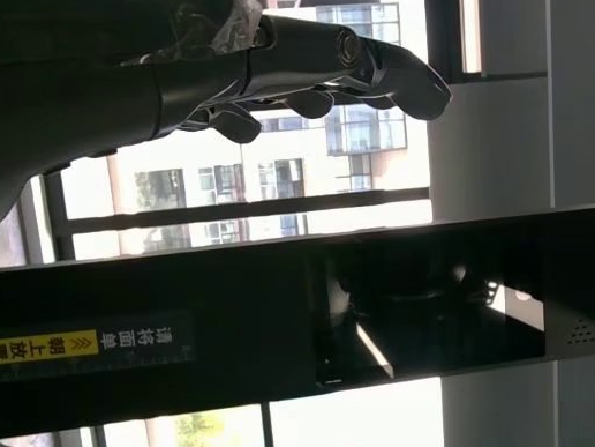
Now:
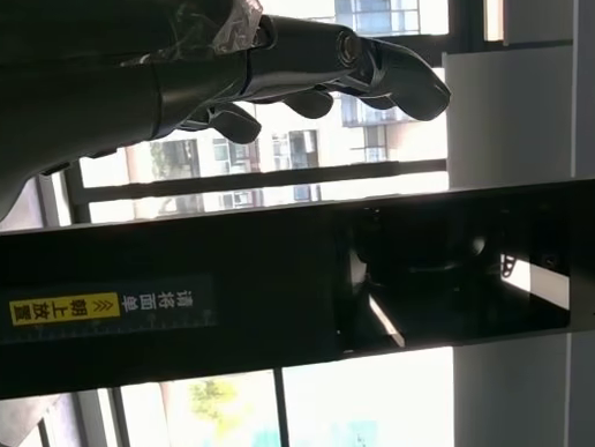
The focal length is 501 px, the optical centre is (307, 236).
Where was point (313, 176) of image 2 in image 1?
[299, 205]
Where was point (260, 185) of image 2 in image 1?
[246, 214]
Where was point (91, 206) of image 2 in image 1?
[75, 237]
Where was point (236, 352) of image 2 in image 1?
[219, 388]
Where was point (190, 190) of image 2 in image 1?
[176, 220]
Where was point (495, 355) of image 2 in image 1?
[483, 382]
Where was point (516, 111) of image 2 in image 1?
[496, 140]
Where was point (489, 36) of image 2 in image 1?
[468, 68]
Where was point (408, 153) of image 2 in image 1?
[393, 181]
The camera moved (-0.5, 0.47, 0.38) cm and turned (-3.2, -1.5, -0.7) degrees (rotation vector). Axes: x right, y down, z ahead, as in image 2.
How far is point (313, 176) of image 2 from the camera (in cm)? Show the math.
Same point in image 1: (299, 205)
Lens distortion: small
Corrected for the turn = (299, 205) rotated by (3.2, 1.5, 0.7) degrees = (313, 177)
Shift in y = 177 − 176 = 1 px, too small to triangulate
Depth by eye ≈ 281.8 cm
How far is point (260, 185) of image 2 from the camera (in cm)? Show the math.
Same point in image 1: (246, 214)
Lens distortion: small
Corrected for the turn = (246, 214) rotated by (3.2, 1.5, 0.7) degrees = (259, 185)
Shift in x = 259 − 260 = -1 px, too small to triangulate
Depth by eye ≈ 282.1 cm
